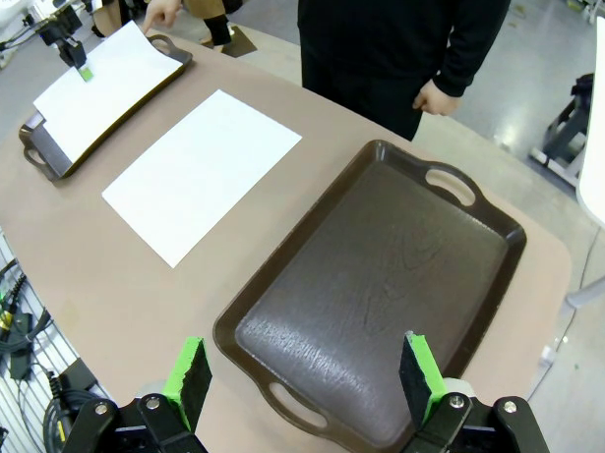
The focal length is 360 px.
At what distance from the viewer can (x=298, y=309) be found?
0.41 meters

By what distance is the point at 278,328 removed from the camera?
16.01 inches

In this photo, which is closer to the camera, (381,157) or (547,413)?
(381,157)

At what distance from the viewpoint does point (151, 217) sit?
48.0cm

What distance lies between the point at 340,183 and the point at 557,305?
1.120ft

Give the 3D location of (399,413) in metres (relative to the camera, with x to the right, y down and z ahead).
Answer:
(0.113, 0.213, 0.362)

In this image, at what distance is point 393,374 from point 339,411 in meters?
0.07

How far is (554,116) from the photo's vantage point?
150.5 centimetres

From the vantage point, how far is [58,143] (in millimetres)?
560

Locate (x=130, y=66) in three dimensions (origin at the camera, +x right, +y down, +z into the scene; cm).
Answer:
(-34.6, -32.8, 61.9)

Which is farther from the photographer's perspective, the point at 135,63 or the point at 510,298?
the point at 135,63

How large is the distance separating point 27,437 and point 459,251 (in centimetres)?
76.8

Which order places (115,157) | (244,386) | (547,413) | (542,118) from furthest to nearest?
(542,118) > (547,413) > (115,157) > (244,386)

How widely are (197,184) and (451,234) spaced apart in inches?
14.16

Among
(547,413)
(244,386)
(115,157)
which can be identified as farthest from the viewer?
(547,413)

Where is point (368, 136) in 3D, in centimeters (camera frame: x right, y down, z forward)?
(9.8, -13.5, 51.7)

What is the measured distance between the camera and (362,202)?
1.539 ft

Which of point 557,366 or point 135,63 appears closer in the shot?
point 135,63

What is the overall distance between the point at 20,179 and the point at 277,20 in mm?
1918

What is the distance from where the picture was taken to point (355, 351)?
1.290ft

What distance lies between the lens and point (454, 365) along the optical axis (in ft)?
1.22

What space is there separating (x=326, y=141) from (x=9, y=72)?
3.38m

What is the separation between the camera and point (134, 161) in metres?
0.53
